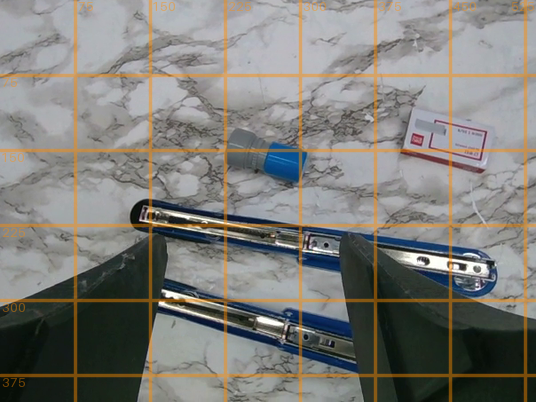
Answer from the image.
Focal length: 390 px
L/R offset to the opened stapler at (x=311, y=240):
Right by 4 cm
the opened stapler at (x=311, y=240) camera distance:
29 cm
